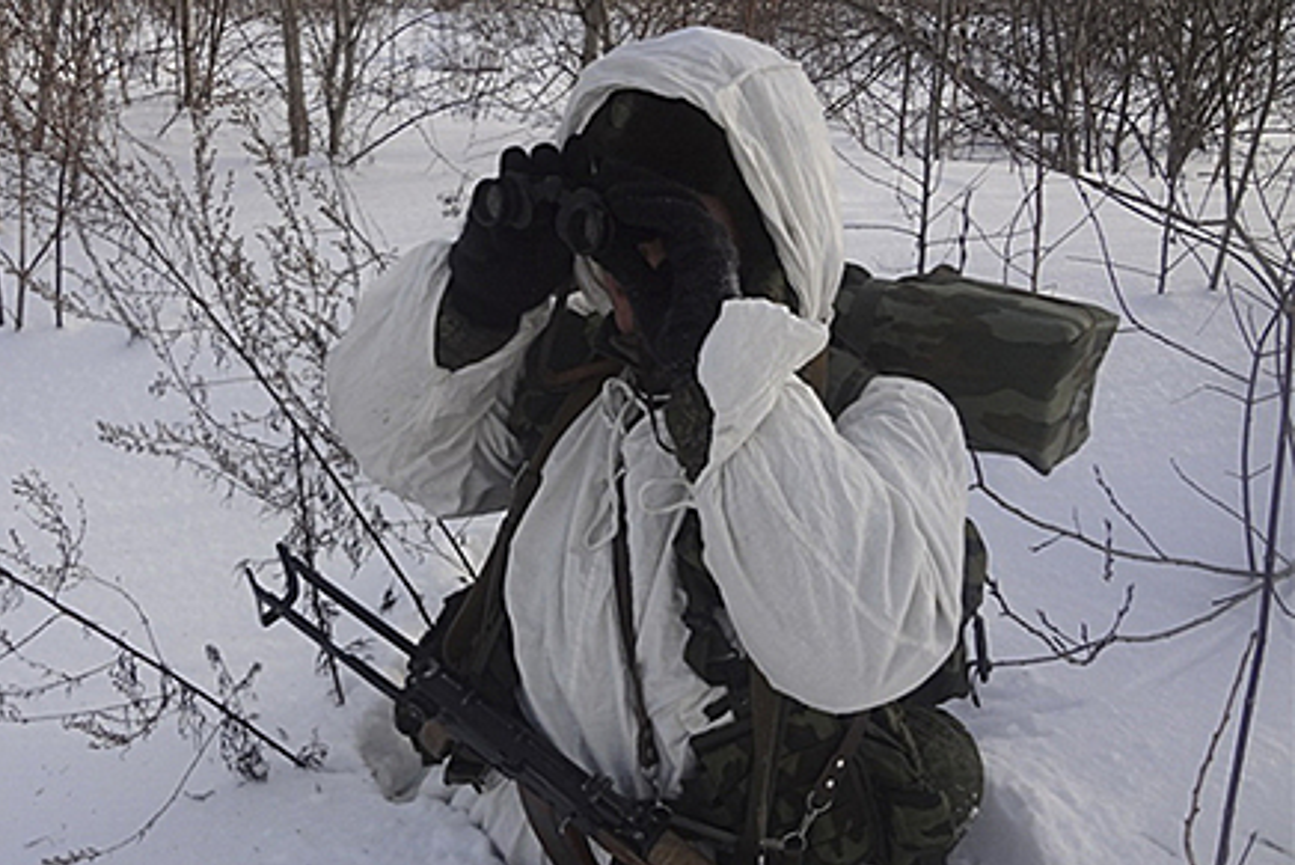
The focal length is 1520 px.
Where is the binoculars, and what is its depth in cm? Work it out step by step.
Pixel: (550, 203)
Endpoints: (476, 194), (610, 212)
Size in the image = sqrt((610 - 476)^2 + (212 - 194)^2) = 135 px
Physical size: about 13.4 cm
Depth = focal length * physical size / size in the image = 1520 * 13.4 / 135 = 150.9 cm
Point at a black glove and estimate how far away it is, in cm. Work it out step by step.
Pixel: (675, 274)
Endpoints: (646, 173), (690, 378)
Size in the image = sqrt((690 - 646)^2 + (378 - 173)^2) = 210 px
Physical size: about 20.0 cm
Depth = focal length * physical size / size in the image = 1520 * 20.0 / 210 = 144.8 cm
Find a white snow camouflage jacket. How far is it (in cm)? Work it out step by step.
Pixel: (761, 488)
Endpoints: (666, 37), (672, 792)
Size in the image = sqrt((672 - 666)^2 + (792 - 37)^2) = 755 px
Physical size: about 75.4 cm
Depth = focal length * physical size / size in the image = 1520 * 75.4 / 755 = 151.8 cm
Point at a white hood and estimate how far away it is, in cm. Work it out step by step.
Pixel: (752, 132)
Endpoints: (651, 40), (842, 263)
Size in the image = sqrt((842 - 651)^2 + (263 - 40)^2) = 294 px
Physical size: about 29.3 cm
Depth = focal length * physical size / size in the image = 1520 * 29.3 / 294 = 151.5 cm
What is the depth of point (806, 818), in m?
1.67
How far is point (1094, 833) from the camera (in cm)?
187.9
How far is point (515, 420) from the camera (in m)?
1.83
